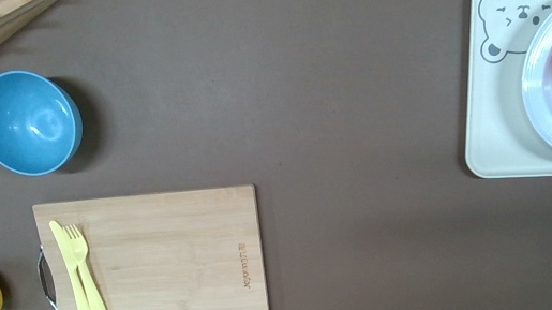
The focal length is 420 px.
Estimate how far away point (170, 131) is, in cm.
59.0
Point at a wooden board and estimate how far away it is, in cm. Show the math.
Position in the image: (175, 259)
Edges: (52, 280), (261, 261)
Size in the image = √((261 − 52)² + (280 − 261)²) = 210 px
Physical size ≈ 32.5 cm
Distance = focal length × physical size ÷ size in the image = 420 × 32.5 ÷ 210 = 65.0 cm
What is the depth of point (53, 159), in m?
0.580
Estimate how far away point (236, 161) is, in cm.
59.6
